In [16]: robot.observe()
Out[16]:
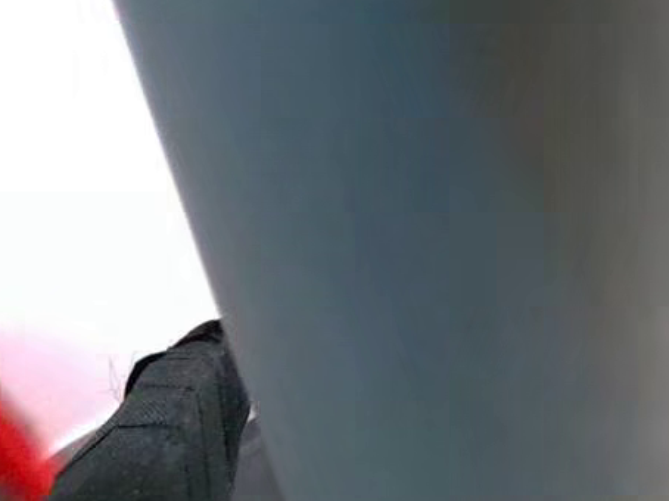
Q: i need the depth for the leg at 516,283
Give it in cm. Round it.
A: 5
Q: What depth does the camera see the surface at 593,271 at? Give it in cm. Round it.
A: 5
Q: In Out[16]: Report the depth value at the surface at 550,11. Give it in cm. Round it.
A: 4
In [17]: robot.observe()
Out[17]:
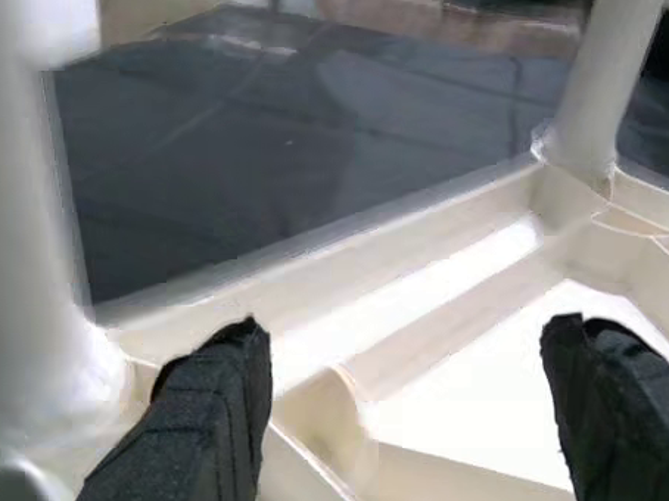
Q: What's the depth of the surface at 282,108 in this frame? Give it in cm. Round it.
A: 50
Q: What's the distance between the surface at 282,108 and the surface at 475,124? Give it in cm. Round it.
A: 17
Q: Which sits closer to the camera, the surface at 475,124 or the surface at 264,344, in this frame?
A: surface at 264,344
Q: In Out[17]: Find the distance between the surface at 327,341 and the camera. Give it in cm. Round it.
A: 23
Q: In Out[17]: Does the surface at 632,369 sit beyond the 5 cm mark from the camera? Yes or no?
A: Yes.
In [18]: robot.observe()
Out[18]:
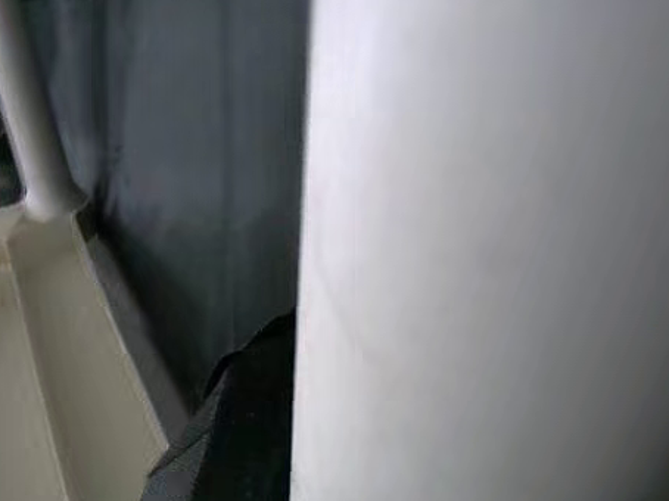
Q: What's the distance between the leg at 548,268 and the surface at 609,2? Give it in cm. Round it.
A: 2
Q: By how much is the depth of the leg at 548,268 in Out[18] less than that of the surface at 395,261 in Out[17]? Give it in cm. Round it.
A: 23
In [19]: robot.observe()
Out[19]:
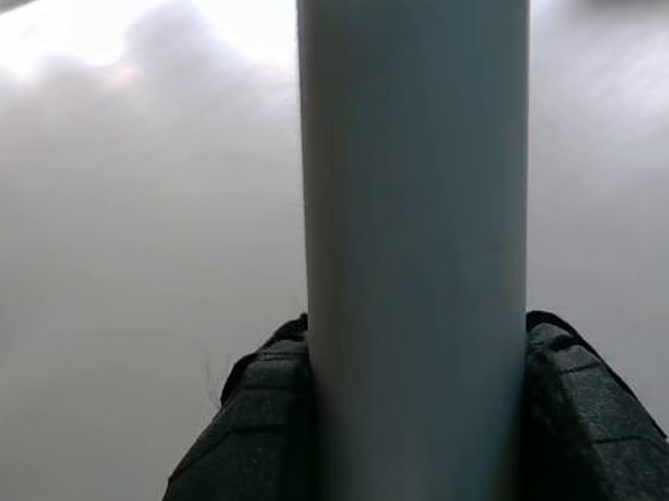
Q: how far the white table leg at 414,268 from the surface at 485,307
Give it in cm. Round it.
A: 1
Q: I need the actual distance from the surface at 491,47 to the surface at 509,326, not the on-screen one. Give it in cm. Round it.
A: 3
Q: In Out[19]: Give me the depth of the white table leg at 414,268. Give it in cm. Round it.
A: 7
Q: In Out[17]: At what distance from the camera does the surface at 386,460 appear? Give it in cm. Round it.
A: 16
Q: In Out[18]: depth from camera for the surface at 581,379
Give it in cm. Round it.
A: 5
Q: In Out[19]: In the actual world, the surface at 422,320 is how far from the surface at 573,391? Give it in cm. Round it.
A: 2
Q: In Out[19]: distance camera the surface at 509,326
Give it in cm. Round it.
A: 7
